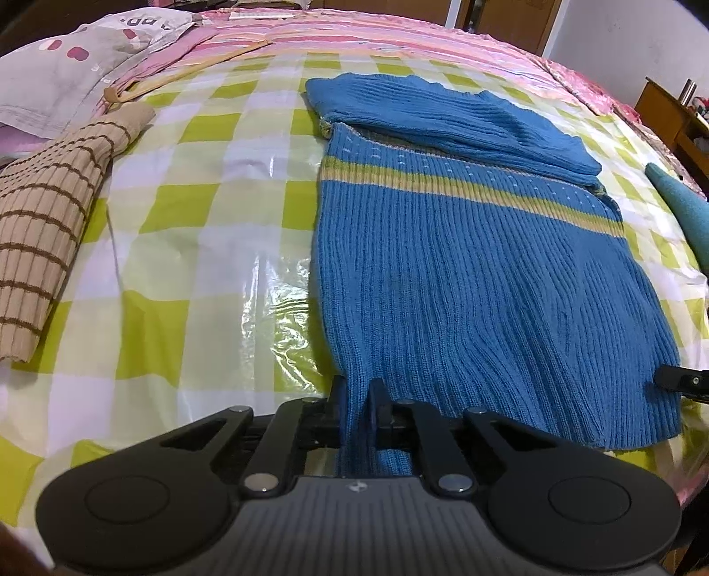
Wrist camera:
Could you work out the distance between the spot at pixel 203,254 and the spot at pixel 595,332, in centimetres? ~27.6 cm
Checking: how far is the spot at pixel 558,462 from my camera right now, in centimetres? ~5.9 cm
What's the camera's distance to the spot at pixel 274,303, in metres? ~0.186 m
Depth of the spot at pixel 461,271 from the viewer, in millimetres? ~202 mm
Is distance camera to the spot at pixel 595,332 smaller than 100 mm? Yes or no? no
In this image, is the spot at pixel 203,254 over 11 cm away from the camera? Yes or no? yes
